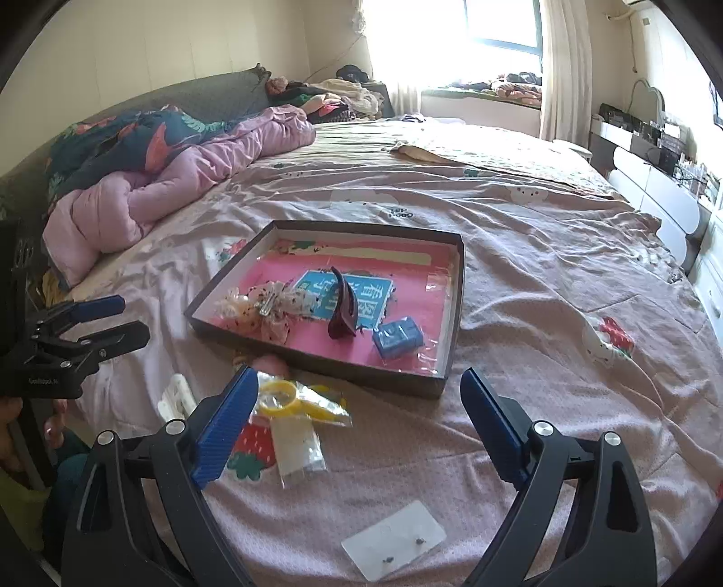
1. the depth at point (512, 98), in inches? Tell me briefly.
Seen from the camera, point (512, 98) lies at a depth of 70.1 inches.
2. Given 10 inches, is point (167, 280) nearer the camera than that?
No
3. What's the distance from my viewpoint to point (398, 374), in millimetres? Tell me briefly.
The camera sees point (398, 374) at a depth of 212 millimetres.
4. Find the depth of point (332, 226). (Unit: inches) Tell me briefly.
The distance between the lens and point (332, 226) is 16.3 inches.
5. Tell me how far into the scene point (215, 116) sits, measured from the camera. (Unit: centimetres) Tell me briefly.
Along the camera's viewing axis, point (215, 116) is 137.1 centimetres out.
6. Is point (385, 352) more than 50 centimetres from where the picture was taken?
No
